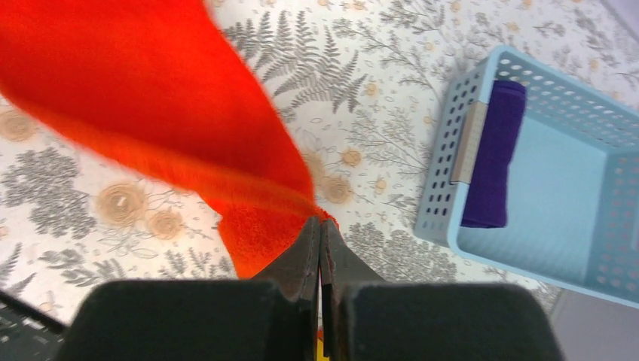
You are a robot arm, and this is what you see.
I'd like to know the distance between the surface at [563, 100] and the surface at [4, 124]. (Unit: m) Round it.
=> The estimated distance from the surface at [4, 124] to the surface at [563, 100] is 0.55 m.
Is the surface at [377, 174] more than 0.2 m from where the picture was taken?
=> Yes
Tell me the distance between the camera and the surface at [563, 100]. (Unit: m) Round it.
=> The photo places the surface at [563, 100] at a depth of 0.37 m.
